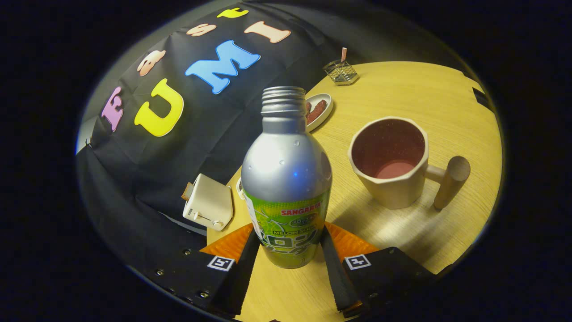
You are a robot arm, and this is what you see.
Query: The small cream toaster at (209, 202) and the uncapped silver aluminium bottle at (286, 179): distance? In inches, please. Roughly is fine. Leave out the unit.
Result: 17
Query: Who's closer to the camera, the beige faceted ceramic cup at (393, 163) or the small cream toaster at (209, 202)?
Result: beige faceted ceramic cup
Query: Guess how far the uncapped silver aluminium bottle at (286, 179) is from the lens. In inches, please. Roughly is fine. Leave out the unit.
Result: 3
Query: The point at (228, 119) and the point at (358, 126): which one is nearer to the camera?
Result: point at (358, 126)
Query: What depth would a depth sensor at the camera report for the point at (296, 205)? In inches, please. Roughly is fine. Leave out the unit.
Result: 3
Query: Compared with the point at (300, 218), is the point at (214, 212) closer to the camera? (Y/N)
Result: N
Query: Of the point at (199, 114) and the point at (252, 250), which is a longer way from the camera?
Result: point at (199, 114)
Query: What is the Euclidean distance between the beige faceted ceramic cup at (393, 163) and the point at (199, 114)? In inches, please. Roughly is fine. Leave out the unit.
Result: 31
